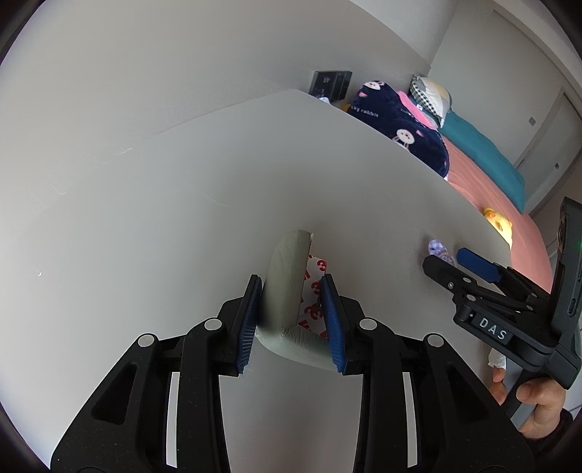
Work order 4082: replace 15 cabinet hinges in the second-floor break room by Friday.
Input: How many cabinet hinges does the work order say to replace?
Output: The work order says to replace 15 hinges.
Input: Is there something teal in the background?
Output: Yes, there is
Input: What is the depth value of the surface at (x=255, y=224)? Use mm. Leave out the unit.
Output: 168
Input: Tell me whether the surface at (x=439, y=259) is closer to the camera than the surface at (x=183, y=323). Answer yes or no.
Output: No
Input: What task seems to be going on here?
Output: Handling small objects with grippers at a table
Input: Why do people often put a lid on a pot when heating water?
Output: A lid keeps heat and steam in, so the water boils sooner.
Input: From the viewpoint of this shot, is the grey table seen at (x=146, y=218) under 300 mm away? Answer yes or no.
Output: Yes
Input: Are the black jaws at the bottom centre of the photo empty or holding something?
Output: Holding something
